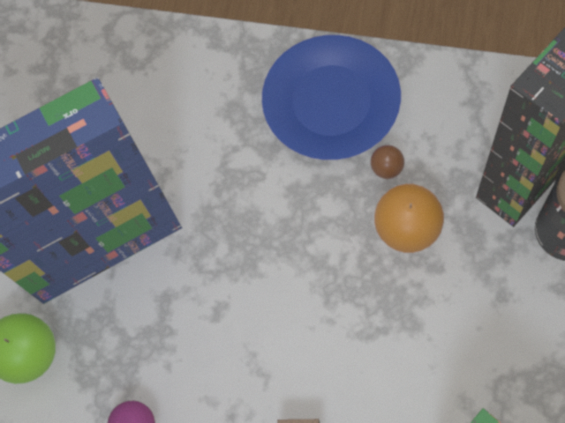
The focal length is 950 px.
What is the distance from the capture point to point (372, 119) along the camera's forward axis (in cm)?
113.4

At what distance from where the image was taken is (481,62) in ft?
3.800

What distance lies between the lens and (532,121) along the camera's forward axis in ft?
2.804

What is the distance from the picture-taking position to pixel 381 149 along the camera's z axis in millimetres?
1091

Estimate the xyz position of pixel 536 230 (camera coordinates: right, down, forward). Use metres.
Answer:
(0.285, 0.021, 1.066)

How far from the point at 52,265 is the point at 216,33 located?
374 mm

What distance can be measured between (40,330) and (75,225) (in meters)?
0.142

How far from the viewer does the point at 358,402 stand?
1.032m

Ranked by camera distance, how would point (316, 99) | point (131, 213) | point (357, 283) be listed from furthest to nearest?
point (316, 99) → point (357, 283) → point (131, 213)

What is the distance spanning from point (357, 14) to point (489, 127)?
110.2 cm

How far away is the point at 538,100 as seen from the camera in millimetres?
827

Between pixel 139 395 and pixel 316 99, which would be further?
pixel 316 99

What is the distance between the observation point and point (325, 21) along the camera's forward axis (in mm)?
2171

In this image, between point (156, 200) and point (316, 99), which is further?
point (316, 99)

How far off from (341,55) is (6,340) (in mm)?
516

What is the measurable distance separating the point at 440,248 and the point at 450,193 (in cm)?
6.9

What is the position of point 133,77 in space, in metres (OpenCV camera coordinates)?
(-0.186, -0.169, 1.190)

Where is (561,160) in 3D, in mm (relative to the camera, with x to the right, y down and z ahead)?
(298, -54, 1014)

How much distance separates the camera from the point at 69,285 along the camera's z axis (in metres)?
1.091

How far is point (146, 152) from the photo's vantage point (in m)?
1.154

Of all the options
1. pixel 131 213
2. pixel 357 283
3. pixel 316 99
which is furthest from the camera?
pixel 316 99

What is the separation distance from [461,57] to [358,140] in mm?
170
